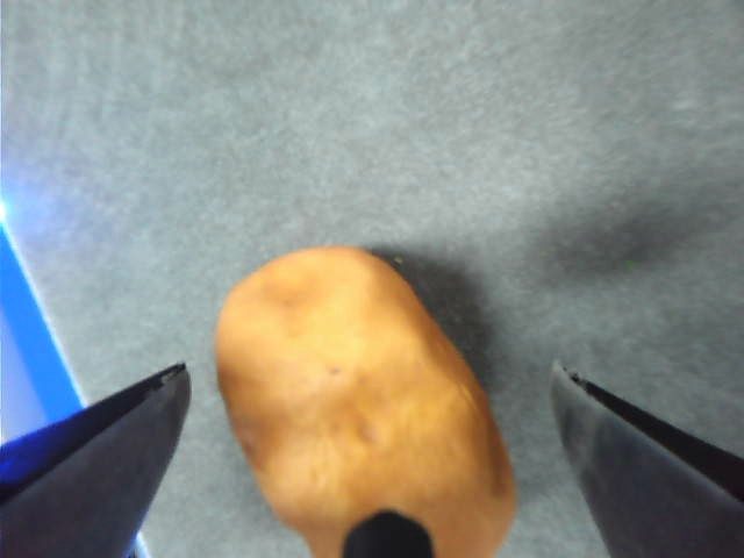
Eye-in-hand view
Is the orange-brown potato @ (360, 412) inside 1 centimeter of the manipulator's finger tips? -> no
